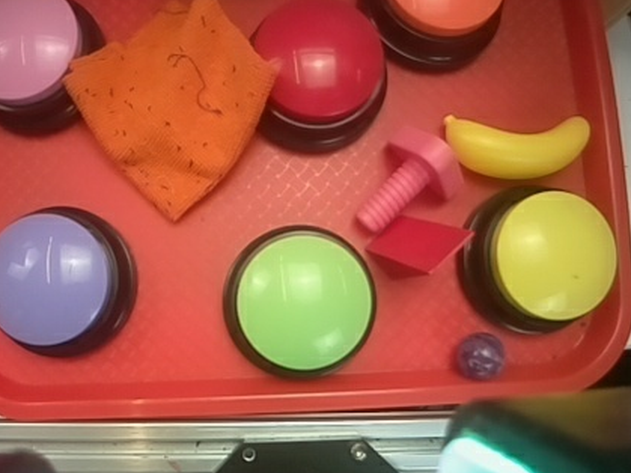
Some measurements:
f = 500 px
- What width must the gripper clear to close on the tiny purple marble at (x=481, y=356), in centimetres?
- Looks like 2.7 centimetres.
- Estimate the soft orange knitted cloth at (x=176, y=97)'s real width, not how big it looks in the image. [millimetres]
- 100 millimetres or so.
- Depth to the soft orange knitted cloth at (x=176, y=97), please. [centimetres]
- It's roughly 26.7 centimetres from the lens.
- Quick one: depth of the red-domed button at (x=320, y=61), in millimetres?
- Close to 256 millimetres.
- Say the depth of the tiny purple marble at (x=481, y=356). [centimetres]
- Around 27.5 centimetres.
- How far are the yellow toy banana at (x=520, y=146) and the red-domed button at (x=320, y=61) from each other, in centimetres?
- 12.5 centimetres
